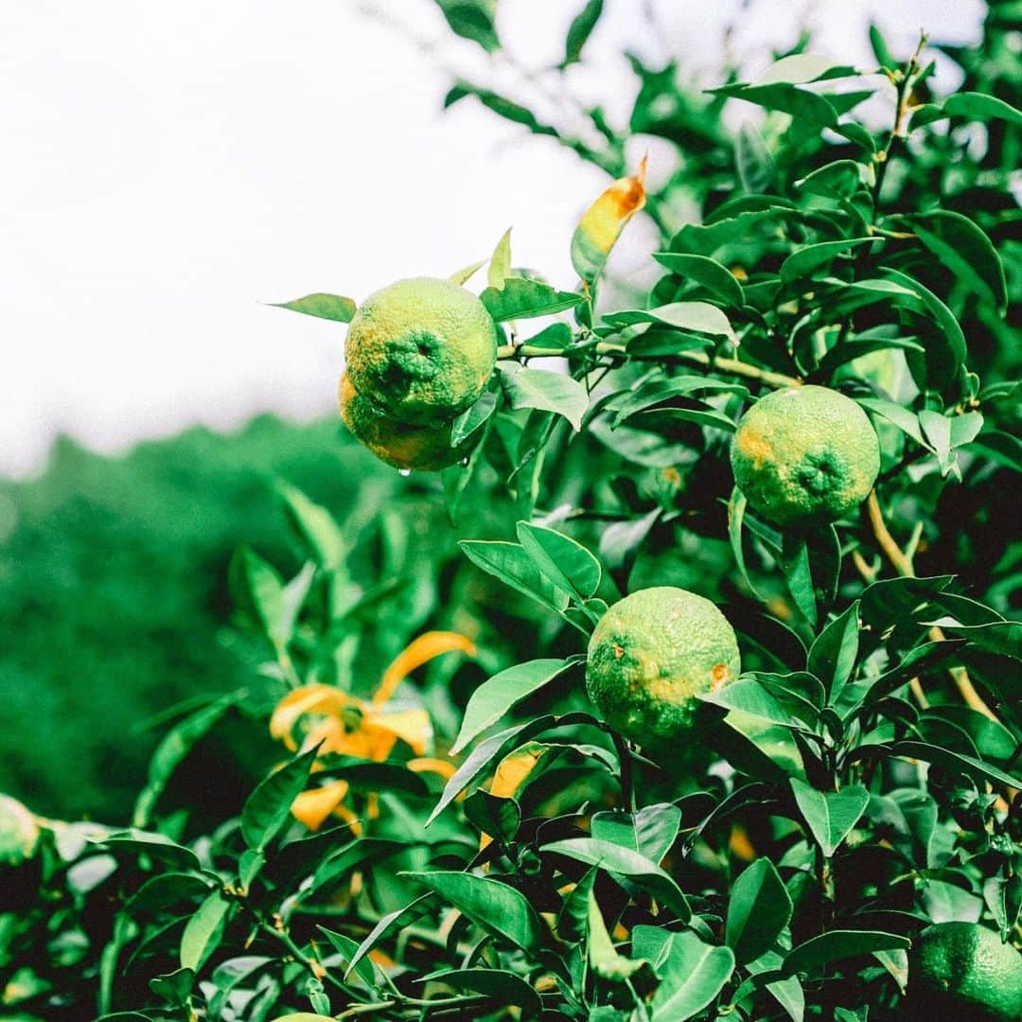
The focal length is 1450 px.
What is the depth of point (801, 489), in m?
0.590
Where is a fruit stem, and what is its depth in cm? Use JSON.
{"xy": [680, 356], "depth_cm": 66.2}
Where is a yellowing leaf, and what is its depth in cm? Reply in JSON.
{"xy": [606, 224], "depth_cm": 63.3}
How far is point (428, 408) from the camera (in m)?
0.599
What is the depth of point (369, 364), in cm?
59.8
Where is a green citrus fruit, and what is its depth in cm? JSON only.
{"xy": [660, 661], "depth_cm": 55.6}
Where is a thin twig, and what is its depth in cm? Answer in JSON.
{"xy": [935, 630], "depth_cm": 67.5}
